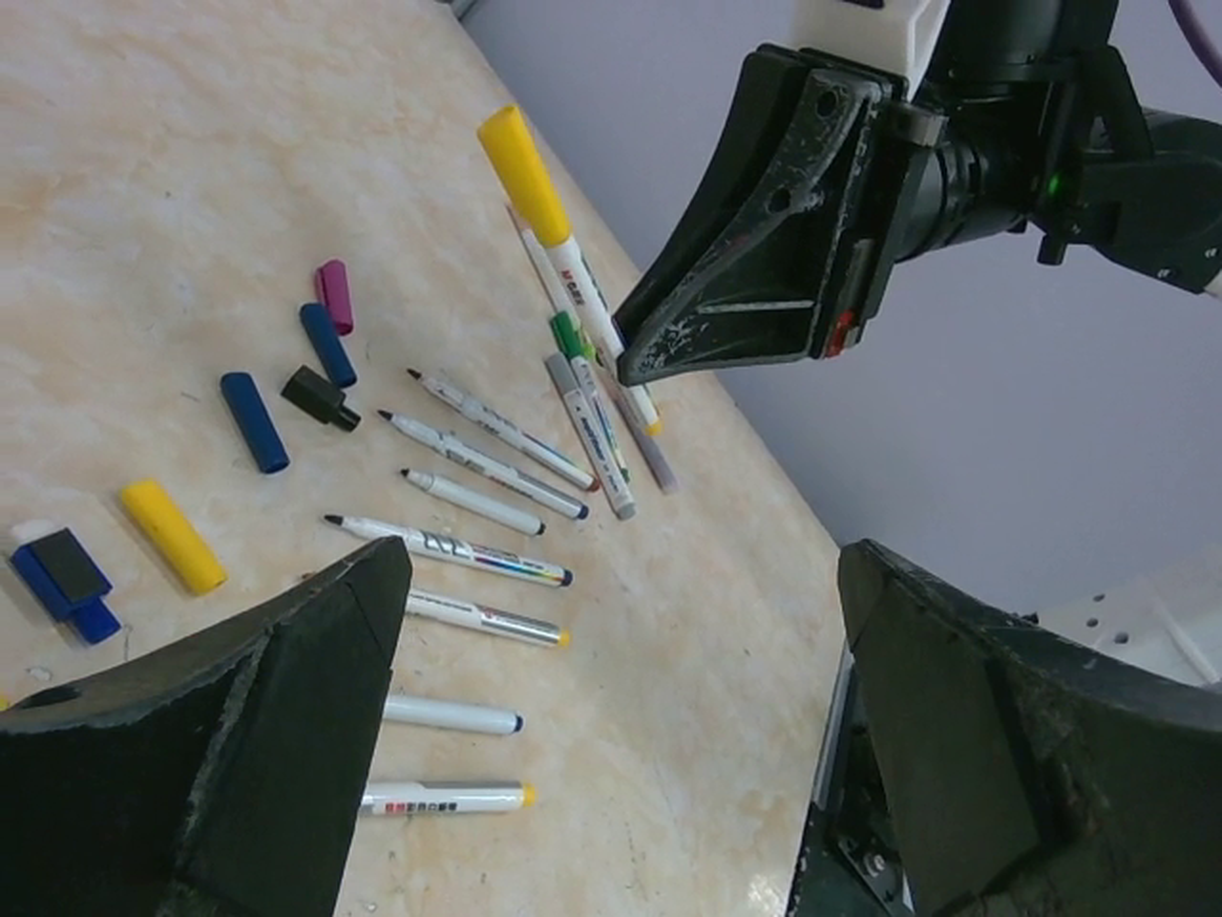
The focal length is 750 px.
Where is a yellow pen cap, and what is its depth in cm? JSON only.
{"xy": [146, 501], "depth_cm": 24.0}
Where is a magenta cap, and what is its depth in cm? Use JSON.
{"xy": [333, 276], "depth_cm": 37.2}
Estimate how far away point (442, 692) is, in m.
0.30
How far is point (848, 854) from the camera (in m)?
0.45
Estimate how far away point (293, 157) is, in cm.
41.3
